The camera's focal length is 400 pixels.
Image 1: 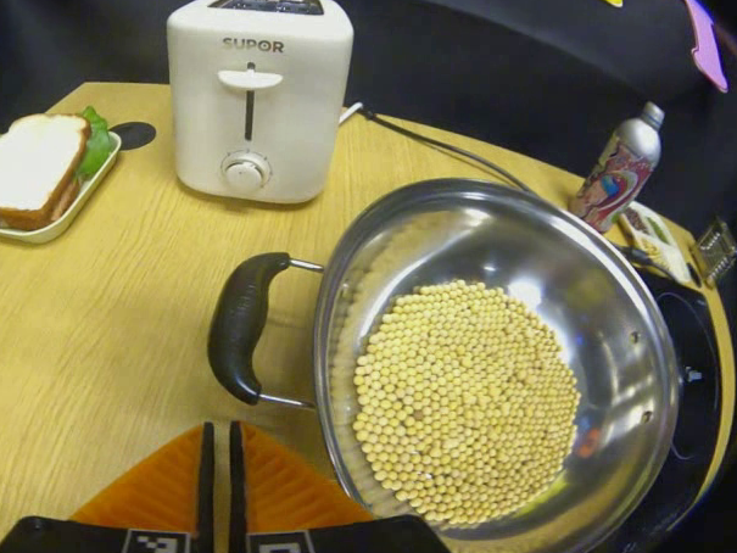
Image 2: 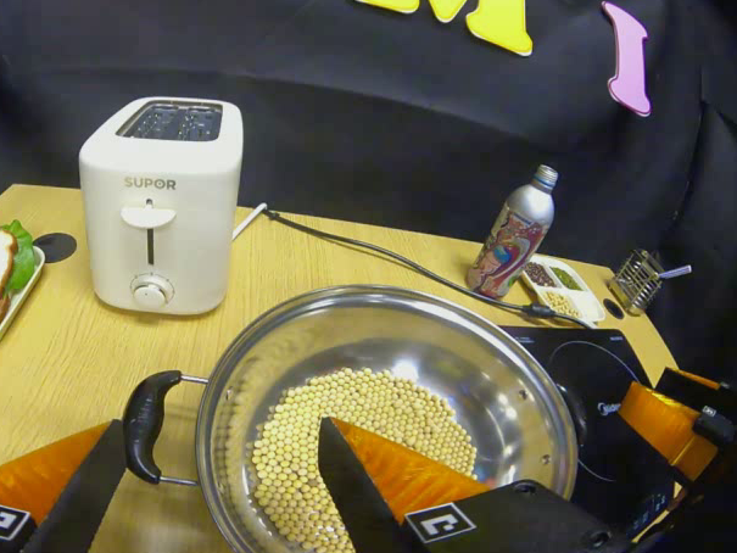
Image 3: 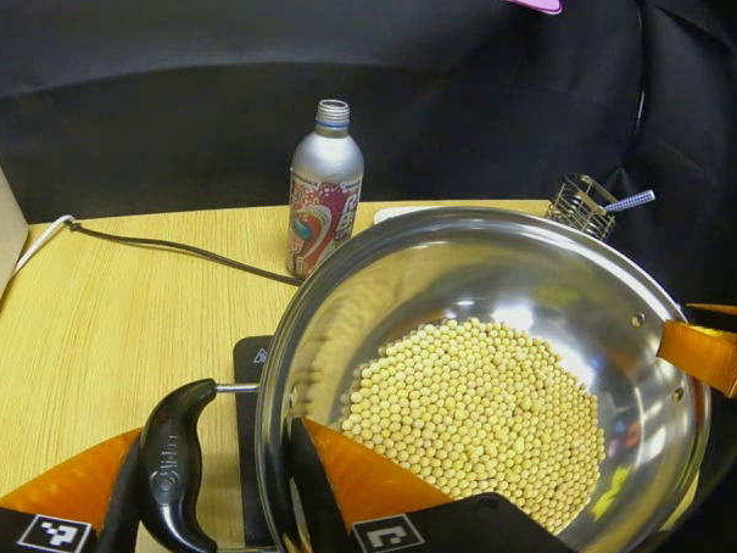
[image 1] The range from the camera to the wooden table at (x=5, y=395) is 13.0 cm.
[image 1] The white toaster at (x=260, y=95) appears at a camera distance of 19.9 cm.
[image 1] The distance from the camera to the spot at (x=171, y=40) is 17.0 cm.
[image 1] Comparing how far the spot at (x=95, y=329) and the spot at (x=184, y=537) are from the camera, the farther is the spot at (x=95, y=329).
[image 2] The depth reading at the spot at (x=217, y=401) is 17.6 cm.
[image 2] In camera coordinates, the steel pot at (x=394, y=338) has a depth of 30.4 cm.
